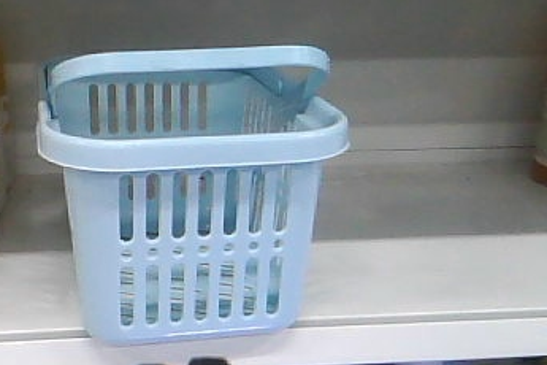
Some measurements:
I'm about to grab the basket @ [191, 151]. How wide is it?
about 15.9 cm
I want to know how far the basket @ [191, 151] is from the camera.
about 45.2 cm
